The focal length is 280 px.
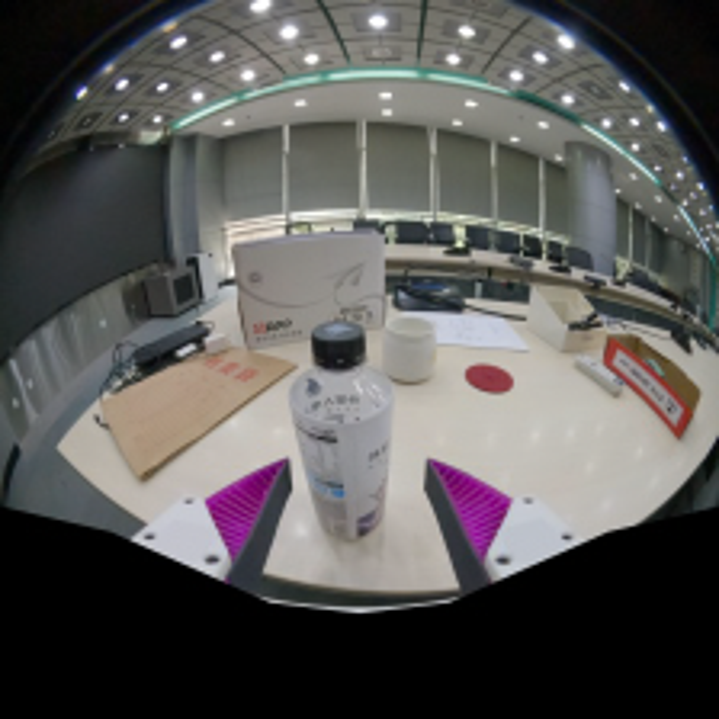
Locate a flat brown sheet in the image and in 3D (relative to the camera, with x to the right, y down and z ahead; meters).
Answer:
[184, 399], at (-0.295, 0.069, 0.398)

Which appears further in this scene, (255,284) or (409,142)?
(409,142)

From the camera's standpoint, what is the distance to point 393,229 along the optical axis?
460.6 centimetres

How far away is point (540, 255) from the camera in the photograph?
4.967 metres

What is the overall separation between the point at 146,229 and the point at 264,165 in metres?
2.484

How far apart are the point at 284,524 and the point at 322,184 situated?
5381 mm

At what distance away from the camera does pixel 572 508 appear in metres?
0.205

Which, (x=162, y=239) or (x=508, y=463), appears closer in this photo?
(x=508, y=463)

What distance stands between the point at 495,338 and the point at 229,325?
681mm

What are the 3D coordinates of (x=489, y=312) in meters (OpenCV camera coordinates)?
(0.368, -0.129, 0.740)

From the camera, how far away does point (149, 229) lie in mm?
2959

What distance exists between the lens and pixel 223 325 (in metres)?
0.703

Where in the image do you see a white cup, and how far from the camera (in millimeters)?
(409, 345), 418 millimeters

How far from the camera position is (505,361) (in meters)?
0.511

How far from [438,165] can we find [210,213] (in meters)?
4.298

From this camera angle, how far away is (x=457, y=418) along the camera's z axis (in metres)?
0.369

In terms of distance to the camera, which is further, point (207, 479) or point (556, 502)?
point (207, 479)

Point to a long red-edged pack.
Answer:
(653, 383)

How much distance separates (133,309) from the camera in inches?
116.07

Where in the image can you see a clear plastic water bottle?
(341, 444)

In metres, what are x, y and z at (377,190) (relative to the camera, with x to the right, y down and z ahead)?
(0.293, -3.089, 4.528)
